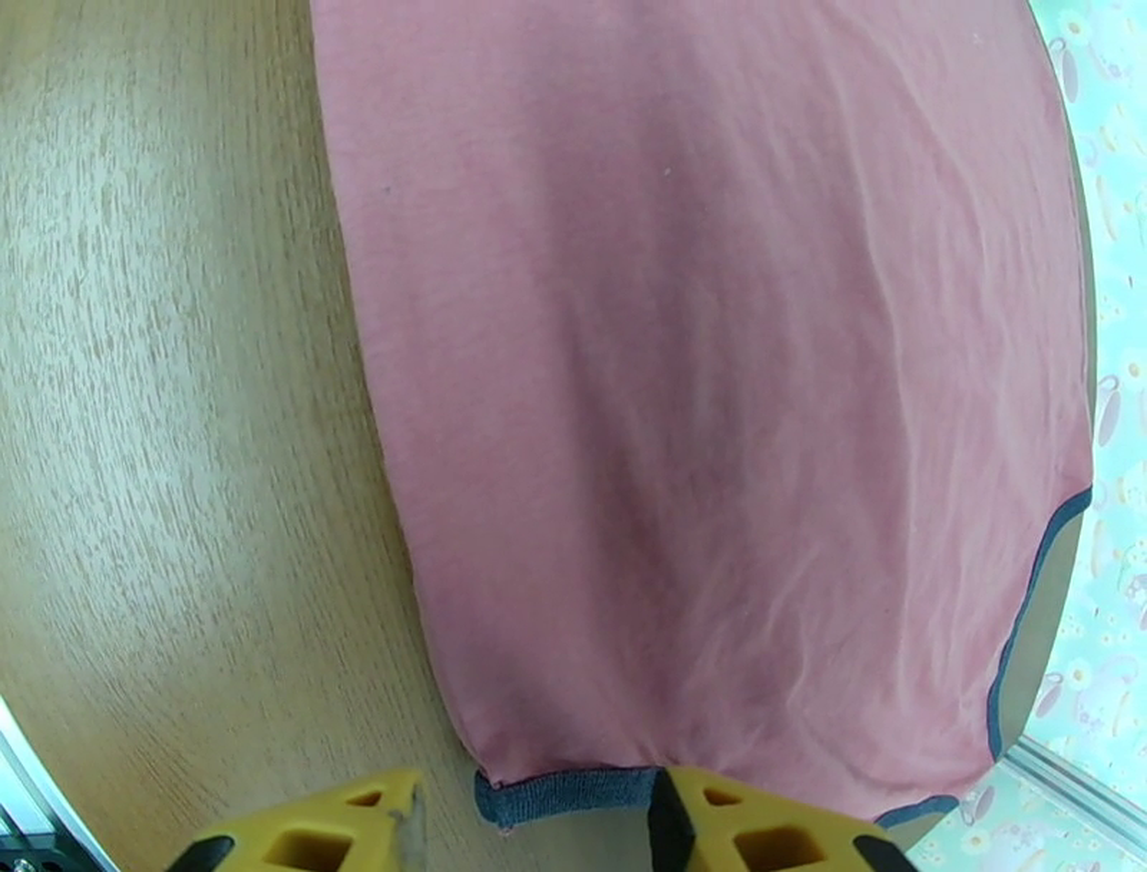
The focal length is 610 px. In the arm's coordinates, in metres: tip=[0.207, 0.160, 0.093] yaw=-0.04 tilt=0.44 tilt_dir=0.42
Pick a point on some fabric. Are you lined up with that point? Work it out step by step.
Fabric: at (719, 277)
Going straight down, the gripper lands at: (450, 585)
Gap right in the picture ~ 0.084 m
Gap up in the picture ~ 0.081 m
Picture right, in the arm's axes = (cos(yaw), sin(yaw)) = (cos(-0.04), sin(-0.04)) = (0.999, -0.040)
Picture up, in the arm's axes = (-sin(yaw), cos(yaw)) = (0.040, 0.999)
Move = gap right * picture right + gap up * picture up = 0.084 * (0.999, -0.040) + 0.081 * (0.040, 0.999) = (0.087, 0.078) m
Goal = tip + move = (0.207, 0.160) + (0.087, 0.078) = (0.294, 0.238) m
Length of the move = sqrt(0.087**2 + 0.078**2) = 0.117 m
Lined up (within 0.02 m)? 0.117 >= 0.02, so no
